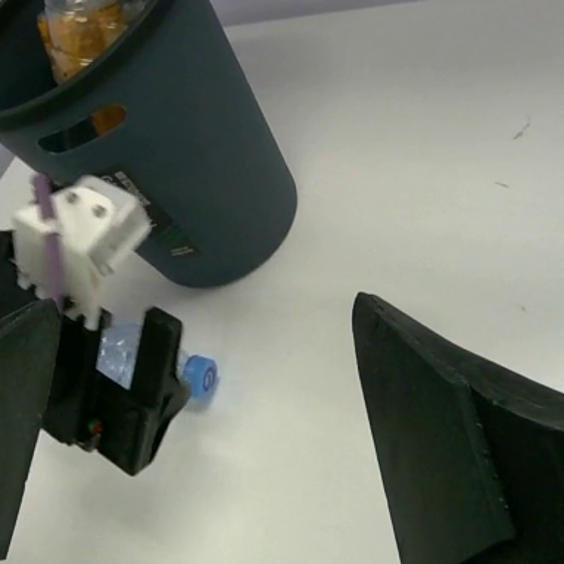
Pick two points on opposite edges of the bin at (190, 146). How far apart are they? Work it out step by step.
Physical size ≈ 16.5 cm
Opposite edges: (30, 165), (242, 70)
Apparent size = √((242 − 30)² + (165 − 70)²) = 232 px
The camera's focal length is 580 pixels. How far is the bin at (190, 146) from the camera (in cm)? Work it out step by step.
Distance = focal length × physical size ÷ apparent size = 580 × 16.5 ÷ 232 = 41.2 cm
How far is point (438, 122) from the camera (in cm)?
51.7
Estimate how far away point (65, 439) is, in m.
0.329
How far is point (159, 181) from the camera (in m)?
0.404
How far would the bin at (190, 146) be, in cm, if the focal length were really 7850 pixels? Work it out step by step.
Distance = focal length × physical size ÷ apparent size = 7850 × 16.5 ÷ 232 = 558.3 cm
